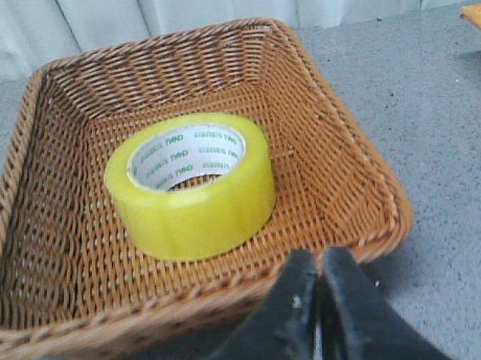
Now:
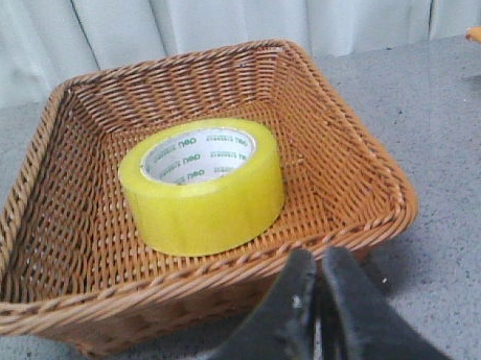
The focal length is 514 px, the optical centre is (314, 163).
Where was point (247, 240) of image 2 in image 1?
[239, 243]
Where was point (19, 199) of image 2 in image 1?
[2, 208]
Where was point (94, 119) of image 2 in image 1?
[75, 105]
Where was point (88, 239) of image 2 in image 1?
[76, 241]
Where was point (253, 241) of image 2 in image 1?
[245, 244]
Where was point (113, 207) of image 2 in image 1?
[100, 204]
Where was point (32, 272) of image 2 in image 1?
[22, 286]
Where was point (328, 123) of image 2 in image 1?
[319, 117]
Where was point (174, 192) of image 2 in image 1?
[163, 201]
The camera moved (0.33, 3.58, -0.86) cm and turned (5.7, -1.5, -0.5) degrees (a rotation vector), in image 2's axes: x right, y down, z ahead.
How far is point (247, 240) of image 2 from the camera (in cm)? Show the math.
In image 1: (239, 243)
Lens distortion: small
With the camera's turn undone = (239, 243) rotated by (-5.7, 1.5, 0.5) degrees = (250, 295)
Parallax in y = 295 - 240 = 55 px
Pixels from centre = 295 - 163 = 132 px
Depth = (focal length · move down - pixels from centre · move ahead) / parallax = (514 · 3.58 - 132 · (-0.86)) / 55 = (1840.12 - (-113.52)) / 55 = 1953.64 / 55 = 35.5 cm
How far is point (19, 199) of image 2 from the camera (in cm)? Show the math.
In image 1: (2, 208)
Lens distortion: small
With the camera's turn undone = (2, 208) rotated by (-5.7, 1.5, 0.5) degrees = (16, 256)
Parallax in y = 256 - 199 = 57 px
Pixels from centre = 256 - 163 = 93 px
Depth = (focal length · move down - pixels from centre · move ahead) / parallax = (514 · 3.58 - 93 · (-0.86)) / 57 = (1840.12 - (-79.98)) / 57 = 1920.1 / 57 = 33.7 cm
